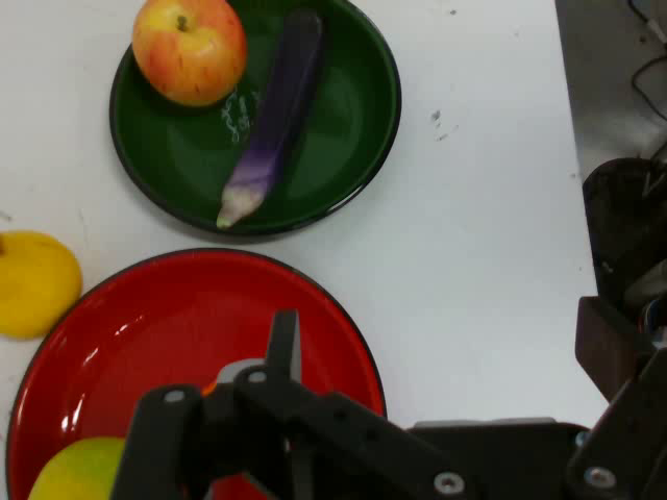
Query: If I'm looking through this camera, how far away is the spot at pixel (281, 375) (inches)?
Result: 5.3 inches
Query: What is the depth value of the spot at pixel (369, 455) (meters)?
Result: 0.101 meters
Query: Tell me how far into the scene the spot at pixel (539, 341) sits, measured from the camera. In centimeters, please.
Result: 45.5 centimeters
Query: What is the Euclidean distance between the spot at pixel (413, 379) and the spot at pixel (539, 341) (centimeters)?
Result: 9.5 centimeters
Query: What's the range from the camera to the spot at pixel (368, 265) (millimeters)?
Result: 473 millimeters
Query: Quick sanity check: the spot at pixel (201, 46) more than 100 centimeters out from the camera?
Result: No
